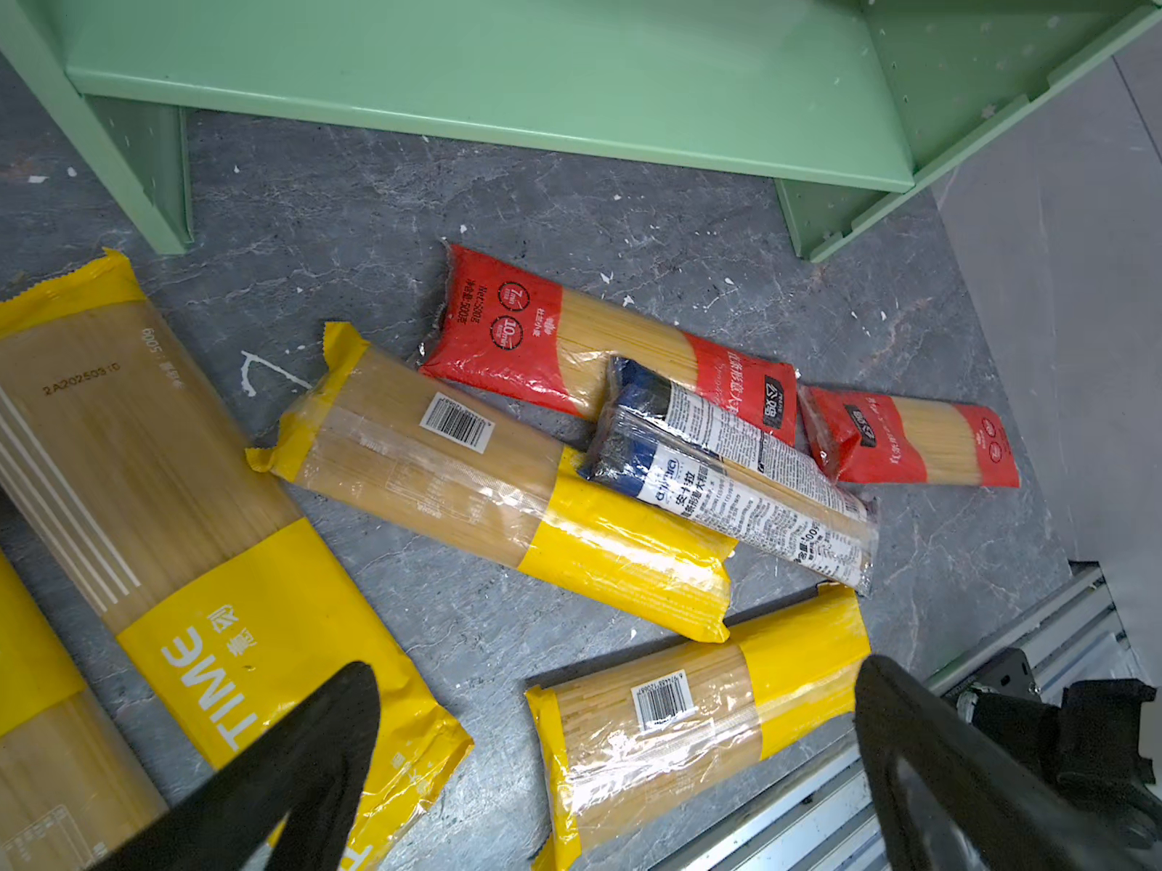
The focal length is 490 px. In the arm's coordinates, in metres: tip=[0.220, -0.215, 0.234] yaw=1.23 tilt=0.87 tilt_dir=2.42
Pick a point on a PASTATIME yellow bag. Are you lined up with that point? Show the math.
PASTATIME yellow bag: at (79, 397)
Going straight down, the gripper lands at: (459, 625)
Error right in the picture ≈ -0.181 m
Error up in the picture ≈ 0.096 m
Picture right, in the arm's axes = (cos(yaw), sin(yaw)) = (cos(1.23), sin(1.23)) = (0.334, 0.942)
Picture up, in the arm's axes = (-sin(yaw), cos(yaw)) = (-0.942, 0.334)
Move = error right × picture right + error up × picture up = -0.181 × (0.334, 0.942) + 0.096 × (-0.942, 0.334) = (-0.151, -0.138) m
Target = tip + move = (0.220, -0.215) + (-0.151, -0.138) = (0.069, -0.353) m
Length of the move = √((-0.151)² + (-0.138)²) = 0.205 m
Lined up (within 0.02 m)? 0.205 ≥ 0.02, so no
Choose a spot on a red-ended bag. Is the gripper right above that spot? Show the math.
Red-ended bag: at (529, 342)
Going straight down, the gripper lands at: (459, 625)
Error right in the picture ≈ 0.025 m
Error up in the picture ≈ 0.163 m
Picture right, in the arm's axes = (cos(yaw), sin(yaw)) = (cos(1.23), sin(1.23)) = (0.334, 0.942)
Picture up, in the arm's axes = (-sin(yaw), cos(yaw)) = (-0.942, 0.334)
Move = error right × picture right + error up × picture up = 0.025 × (0.334, 0.942) + 0.163 × (-0.942, 0.334) = (-0.145, 0.078) m
Target = tip + move = (0.220, -0.215) + (-0.145, 0.078) = (0.075, -0.137) m
Length of the move = √((-0.145)² + 0.078²) = 0.165 m
Lined up (within 0.02 m)? 0.165 ≥ 0.02, so no
